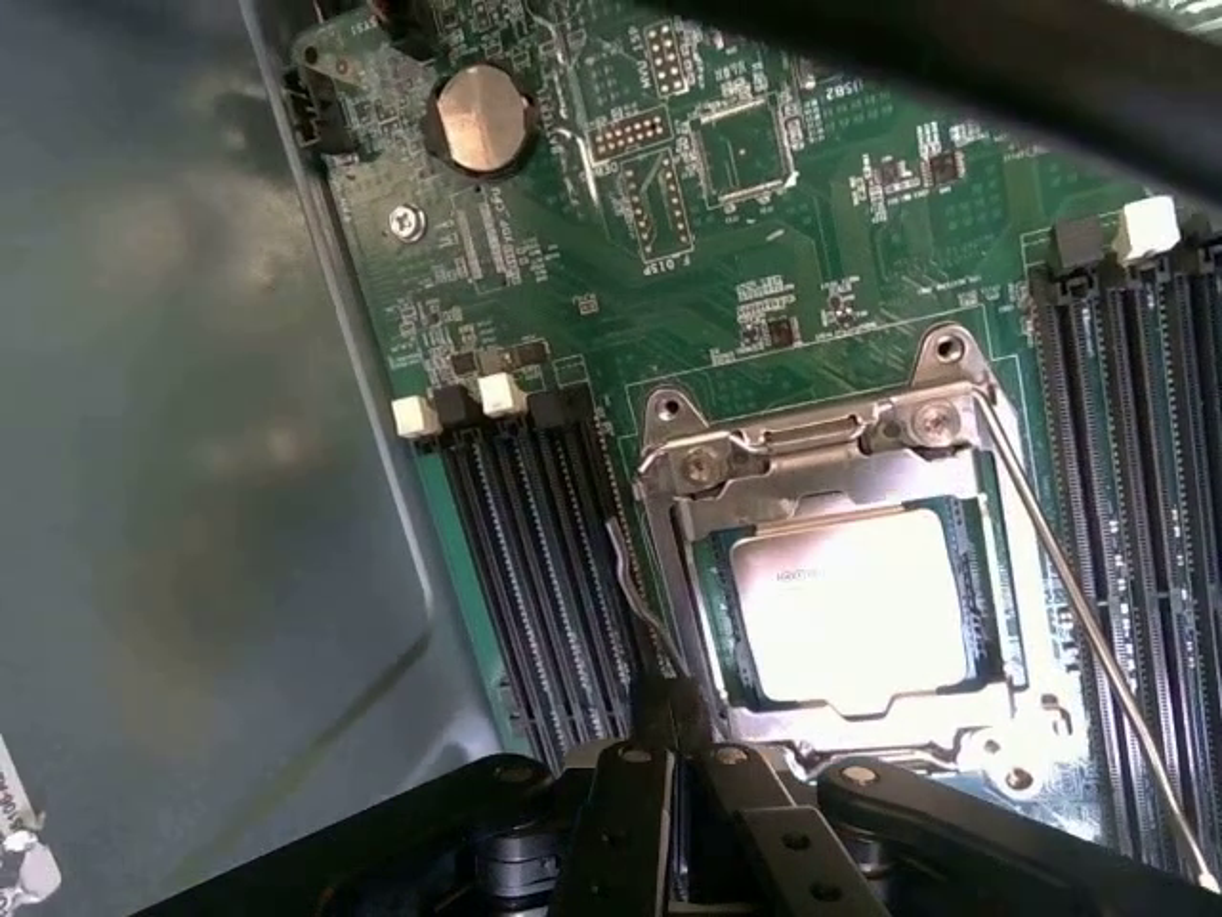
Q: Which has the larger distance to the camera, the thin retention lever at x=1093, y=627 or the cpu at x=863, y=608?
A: cpu
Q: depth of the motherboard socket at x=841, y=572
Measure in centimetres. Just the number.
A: 15.2
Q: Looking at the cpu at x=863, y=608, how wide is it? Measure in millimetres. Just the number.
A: 42
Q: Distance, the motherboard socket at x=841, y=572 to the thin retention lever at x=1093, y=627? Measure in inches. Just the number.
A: 1.8
